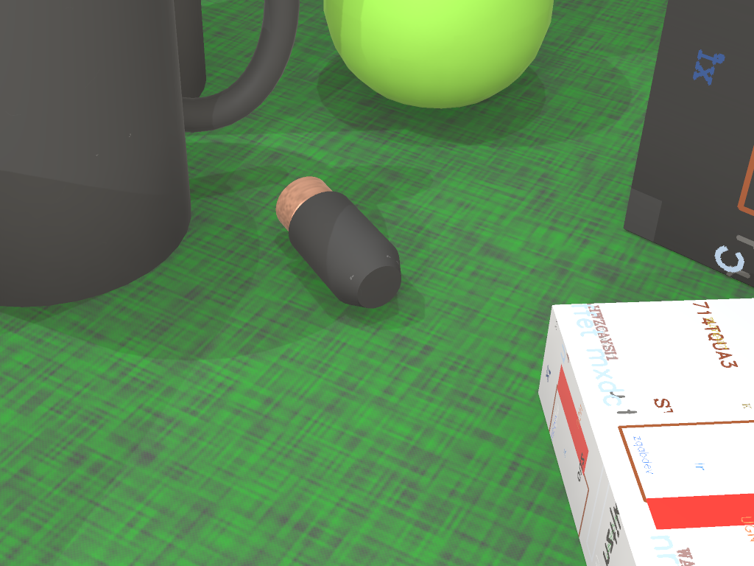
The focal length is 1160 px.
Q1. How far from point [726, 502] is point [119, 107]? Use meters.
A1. approx 0.168 metres

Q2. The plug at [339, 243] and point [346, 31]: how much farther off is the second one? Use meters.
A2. Point [346, 31] sits 0.065 metres further back.

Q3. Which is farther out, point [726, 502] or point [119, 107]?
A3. Probably point [119, 107].

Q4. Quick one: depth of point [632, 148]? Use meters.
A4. The depth is 0.379 metres.

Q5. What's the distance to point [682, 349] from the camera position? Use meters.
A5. Depth: 0.256 metres.

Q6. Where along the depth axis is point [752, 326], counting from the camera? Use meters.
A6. It's 0.263 metres away.

